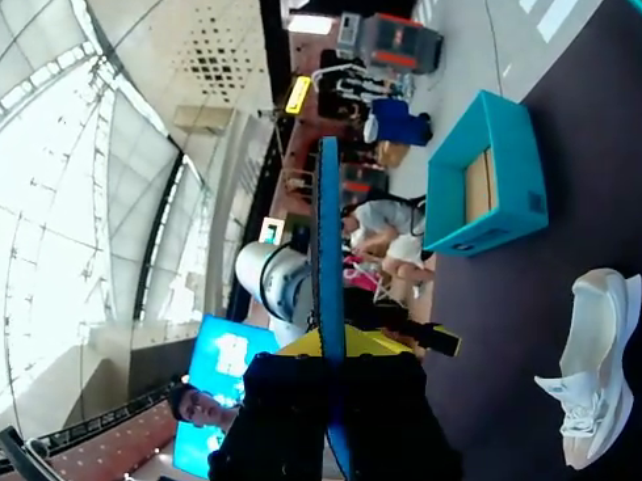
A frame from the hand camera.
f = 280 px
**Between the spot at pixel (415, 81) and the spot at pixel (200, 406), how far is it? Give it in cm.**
The distance is about 539 centimeters.

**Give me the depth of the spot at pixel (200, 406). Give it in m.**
The depth is 0.89 meters.

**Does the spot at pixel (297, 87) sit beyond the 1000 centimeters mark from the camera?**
No

